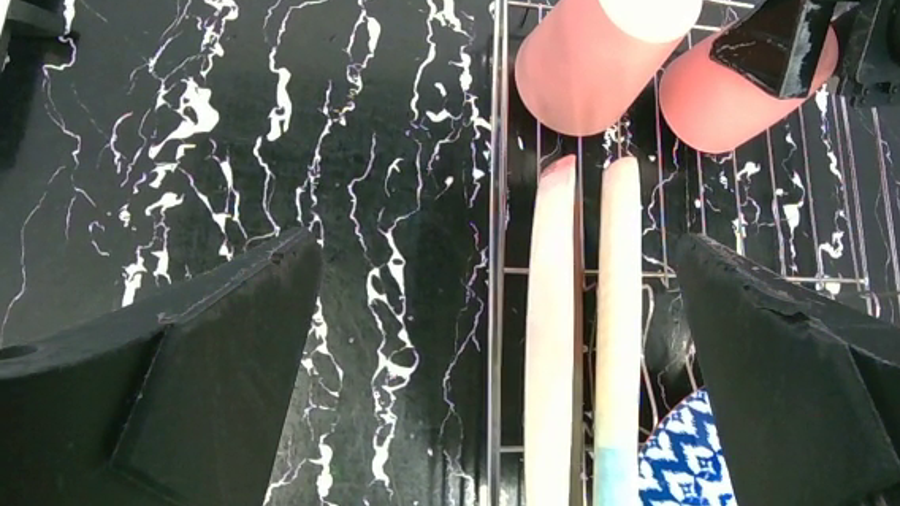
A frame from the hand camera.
Panning which way, right or left, would bring the blue-white patterned bowl @ (688, 503) through the centre of the view before it exits?
Answer: Right
Suppose the picture is shown in a mirror. Does the salmon-pink tumbler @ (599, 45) then appear on the left?
Answer: Yes
Compared with the spot now at the image centre, does the salmon-pink tumbler slip out of the picture earlier or later when the camera turns left?
Answer: Earlier
